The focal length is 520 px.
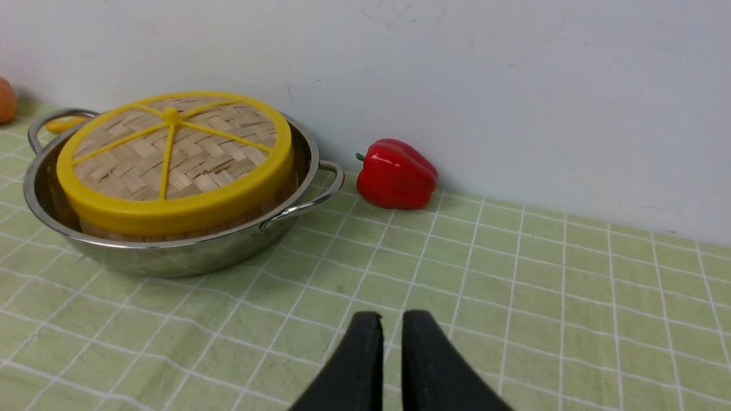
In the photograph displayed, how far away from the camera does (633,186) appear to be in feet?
1.885

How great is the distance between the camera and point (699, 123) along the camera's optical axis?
513 millimetres

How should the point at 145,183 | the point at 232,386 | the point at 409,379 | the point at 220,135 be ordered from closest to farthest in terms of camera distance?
1. the point at 409,379
2. the point at 232,386
3. the point at 145,183
4. the point at 220,135

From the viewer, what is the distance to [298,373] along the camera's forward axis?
41.8 cm

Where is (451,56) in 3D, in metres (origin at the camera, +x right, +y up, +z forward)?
(0.078, 0.166, 0.542)

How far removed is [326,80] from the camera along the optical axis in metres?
0.599

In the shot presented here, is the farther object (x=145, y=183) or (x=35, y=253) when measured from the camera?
(x=35, y=253)

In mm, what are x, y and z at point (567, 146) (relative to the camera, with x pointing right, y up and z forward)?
(208, 74, 568)

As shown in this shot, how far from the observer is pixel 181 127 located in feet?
1.665

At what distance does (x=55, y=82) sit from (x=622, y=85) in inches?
28.22

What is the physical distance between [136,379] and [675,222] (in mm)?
566

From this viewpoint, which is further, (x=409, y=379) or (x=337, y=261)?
(x=337, y=261)

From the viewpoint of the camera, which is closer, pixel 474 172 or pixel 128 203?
pixel 128 203

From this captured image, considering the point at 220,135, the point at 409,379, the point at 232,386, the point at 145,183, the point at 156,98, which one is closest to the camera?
the point at 409,379

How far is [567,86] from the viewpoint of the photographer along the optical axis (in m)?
0.528

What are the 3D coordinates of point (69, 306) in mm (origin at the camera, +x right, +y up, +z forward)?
(-271, -81, 460)

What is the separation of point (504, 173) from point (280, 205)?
277mm

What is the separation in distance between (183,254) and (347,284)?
15.2 centimetres

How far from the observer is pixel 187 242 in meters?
0.431

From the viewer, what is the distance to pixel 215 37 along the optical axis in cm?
60.6

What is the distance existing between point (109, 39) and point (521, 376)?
612 millimetres

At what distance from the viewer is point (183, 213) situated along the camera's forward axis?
17.20 inches

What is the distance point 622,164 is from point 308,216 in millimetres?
347
